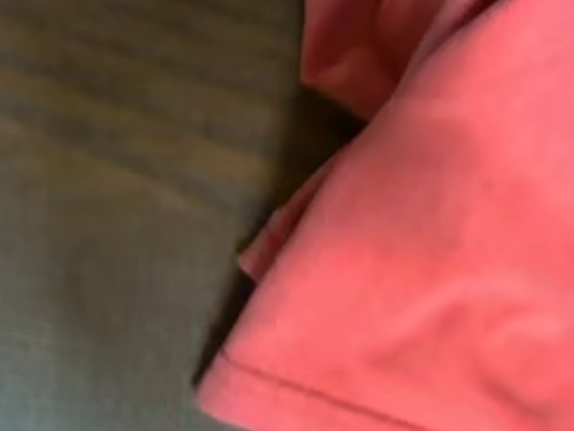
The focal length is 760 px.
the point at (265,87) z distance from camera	239mm
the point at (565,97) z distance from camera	202mm
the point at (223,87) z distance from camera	235mm
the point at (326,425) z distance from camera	216mm
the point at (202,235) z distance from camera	230mm
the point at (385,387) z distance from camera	215mm
